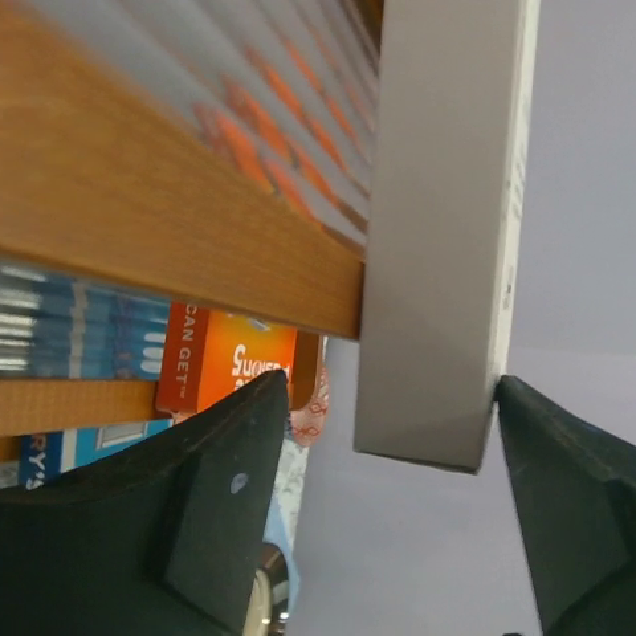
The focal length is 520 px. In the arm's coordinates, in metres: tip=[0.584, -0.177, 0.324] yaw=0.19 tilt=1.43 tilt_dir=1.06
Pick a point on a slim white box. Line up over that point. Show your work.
Slim white box: pixel (456, 56)
Going straight down, the gripper lands at: (1, 371)
Error right in the image ≈ -0.025 m (measured in the arm's xy plane; from this camera angle, the point appears right of the landing spot)
Error up in the image ≈ 0.079 m
Image right, in the arm's axes = (cos(yaw), sin(yaw)) = (cos(0.19), sin(0.19)) = (0.982, 0.189)
Image up, in the arm's axes = (-sin(yaw), cos(yaw)) = (-0.189, 0.982)
Move = error right × image right + error up × image up = -0.025 × (0.982, 0.189) + 0.079 × (-0.189, 0.982) = (-0.039, 0.073) m
Goal = tip + move = (0.584, -0.177) + (-0.039, 0.073) = (0.545, -0.104) m
Length of the move = √((-0.039)² + 0.073²) = 0.083 m
Lined up before the move (within 0.02 m)? 0.083 ≥ 0.02, so no
